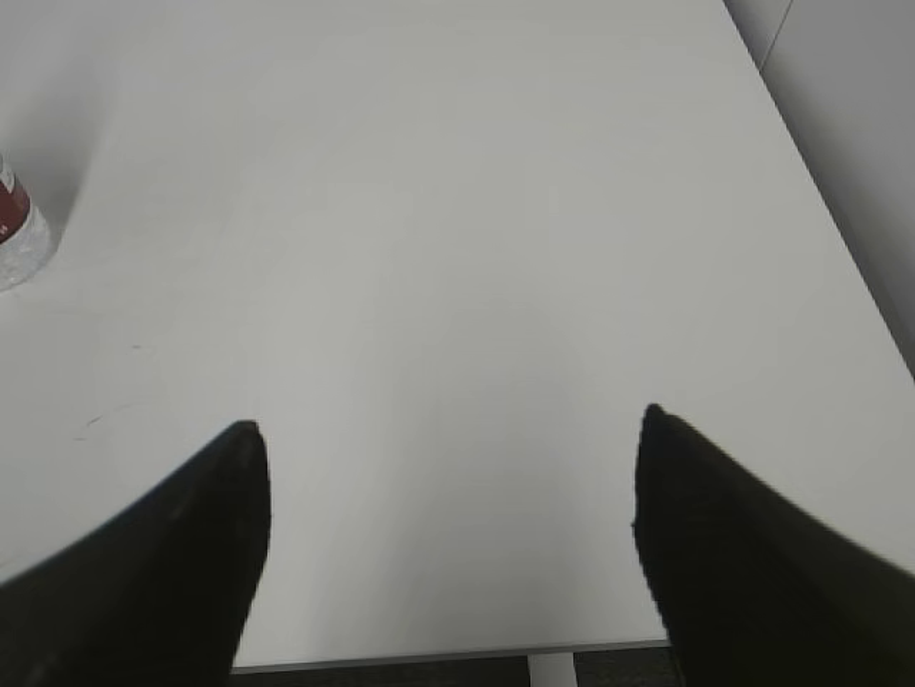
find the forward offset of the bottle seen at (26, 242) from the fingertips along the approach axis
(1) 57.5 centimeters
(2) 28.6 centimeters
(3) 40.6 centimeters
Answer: (2) 28.6 centimeters
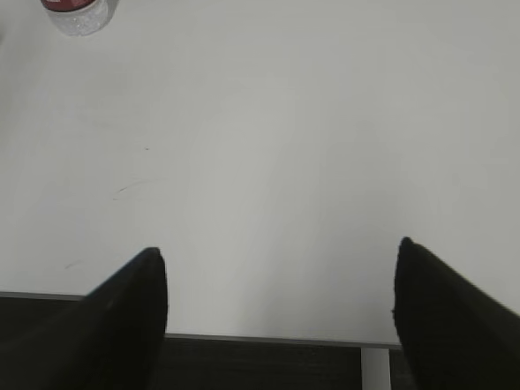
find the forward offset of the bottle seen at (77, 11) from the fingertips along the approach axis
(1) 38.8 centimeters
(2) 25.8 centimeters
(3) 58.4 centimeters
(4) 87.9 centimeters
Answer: (1) 38.8 centimeters
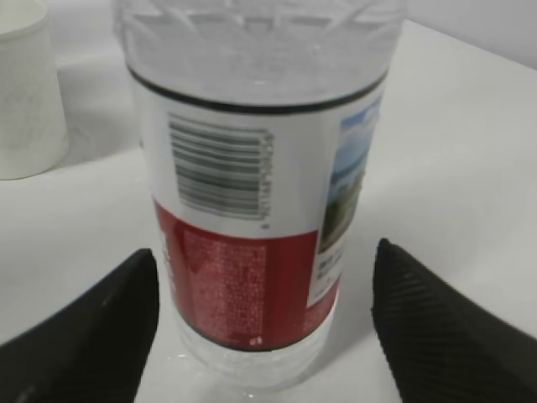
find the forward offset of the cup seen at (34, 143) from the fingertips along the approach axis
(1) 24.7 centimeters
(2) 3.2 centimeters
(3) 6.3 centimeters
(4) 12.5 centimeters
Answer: (4) 12.5 centimeters
